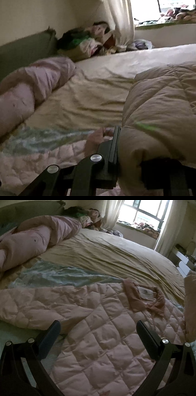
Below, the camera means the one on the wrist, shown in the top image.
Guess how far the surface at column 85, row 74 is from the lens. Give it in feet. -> 3.9
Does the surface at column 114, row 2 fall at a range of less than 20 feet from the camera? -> yes
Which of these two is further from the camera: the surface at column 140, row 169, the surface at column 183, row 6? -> surface at column 183, row 6
